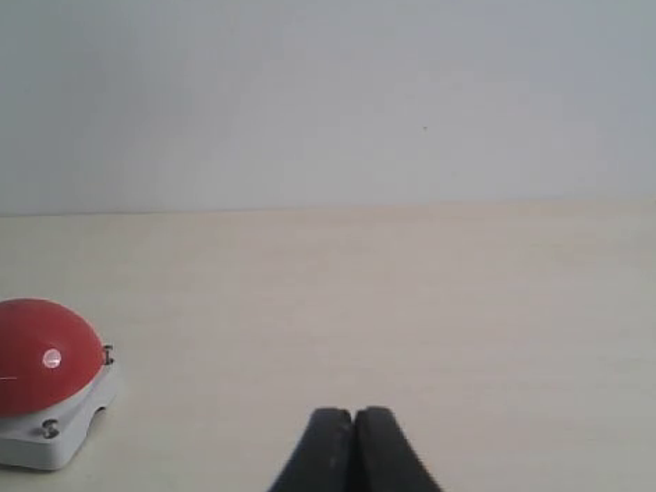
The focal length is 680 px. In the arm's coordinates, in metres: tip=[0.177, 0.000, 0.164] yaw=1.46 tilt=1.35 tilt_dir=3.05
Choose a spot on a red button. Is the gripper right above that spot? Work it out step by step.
Red button: pixel (14, 357)
Where the gripper would land: below the image
Gap right in the image ≈ -0.188 m
Gap up in the image ≈ 0.209 m
Image right, in the arm's axes = (cos(yaw), sin(yaw)) = (cos(1.46), sin(1.46)) = (0.111, 0.994)
Image up, in the arm's axes = (-sin(yaw), cos(yaw)) = (-0.994, 0.111)
Move = gap right × image right + gap up × image up = -0.188 × (0.111, 0.994) + 0.209 × (-0.994, 0.111) = (-0.229, -0.164) m
Target = tip + move = (0.177, 0.000) + (-0.229, -0.164) = (-0.052, -0.164) m
Length of the move = √((-0.229)² + (-0.164)²) = 0.282 m
Lined up (within 0.02 m)? 0.282 ≥ 0.02, so no
